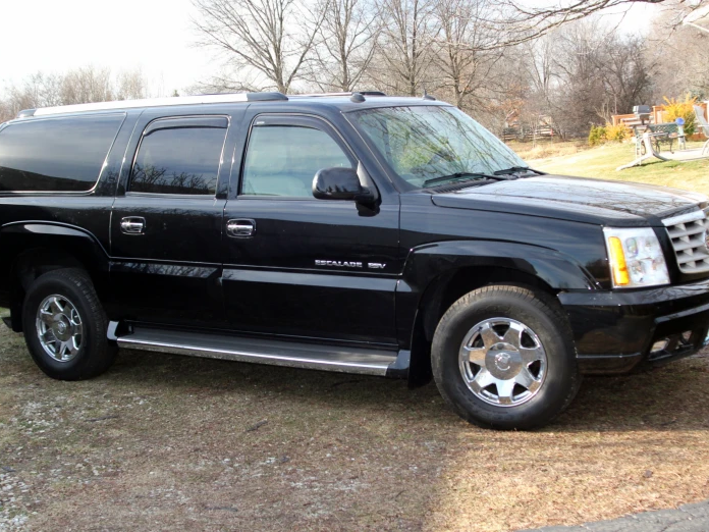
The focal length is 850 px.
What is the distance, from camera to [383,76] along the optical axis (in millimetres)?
30846

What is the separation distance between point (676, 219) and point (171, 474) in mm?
2973

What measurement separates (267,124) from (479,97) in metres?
27.1

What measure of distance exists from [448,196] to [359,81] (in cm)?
2759

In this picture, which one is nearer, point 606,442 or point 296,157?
point 606,442

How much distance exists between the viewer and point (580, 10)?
10.4 meters

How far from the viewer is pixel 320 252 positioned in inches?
199

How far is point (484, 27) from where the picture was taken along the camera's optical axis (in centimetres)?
1115

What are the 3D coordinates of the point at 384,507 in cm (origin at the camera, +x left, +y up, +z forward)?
(-14, -109, 385)

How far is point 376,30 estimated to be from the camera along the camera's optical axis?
30201mm

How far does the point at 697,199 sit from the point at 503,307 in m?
1.42

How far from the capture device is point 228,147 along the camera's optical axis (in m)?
5.46

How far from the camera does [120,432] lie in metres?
5.10

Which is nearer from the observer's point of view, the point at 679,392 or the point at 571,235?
the point at 571,235

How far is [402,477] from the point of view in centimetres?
418

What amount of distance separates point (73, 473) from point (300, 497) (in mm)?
1315

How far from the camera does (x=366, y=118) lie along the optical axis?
17.4 feet

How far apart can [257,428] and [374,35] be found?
27.0m

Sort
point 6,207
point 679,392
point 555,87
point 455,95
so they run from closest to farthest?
point 679,392, point 6,207, point 455,95, point 555,87

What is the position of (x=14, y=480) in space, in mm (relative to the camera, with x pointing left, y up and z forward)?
(1779, -1123, 4409)

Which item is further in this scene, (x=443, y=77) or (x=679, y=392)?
(x=443, y=77)

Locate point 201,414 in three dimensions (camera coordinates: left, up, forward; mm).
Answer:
(977, -944, 5382)

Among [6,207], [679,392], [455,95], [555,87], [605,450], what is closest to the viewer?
[605,450]
